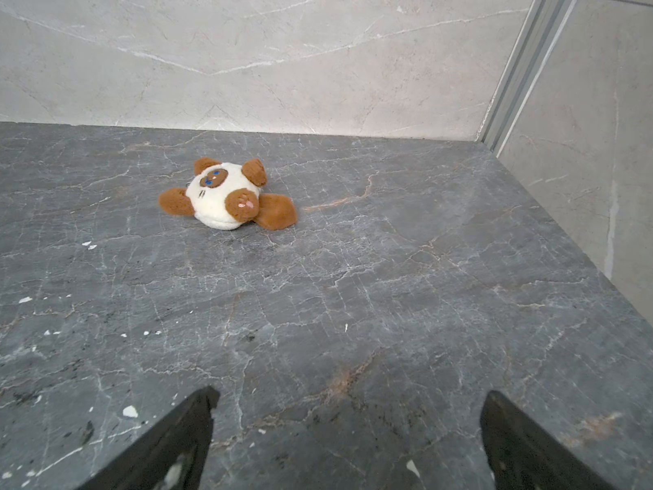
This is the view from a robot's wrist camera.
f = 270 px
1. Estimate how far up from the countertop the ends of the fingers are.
~7.8 cm.
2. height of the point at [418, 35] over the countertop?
~11.9 cm.
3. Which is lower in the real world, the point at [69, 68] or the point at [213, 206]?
The point at [213, 206].
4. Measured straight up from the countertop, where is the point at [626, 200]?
~3.7 cm.
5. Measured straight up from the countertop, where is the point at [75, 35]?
~8.8 cm.
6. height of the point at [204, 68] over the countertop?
~6.4 cm.
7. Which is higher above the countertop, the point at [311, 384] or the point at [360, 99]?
The point at [360, 99].
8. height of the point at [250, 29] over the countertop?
~10.8 cm.
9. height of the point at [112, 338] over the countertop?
~0.0 cm.
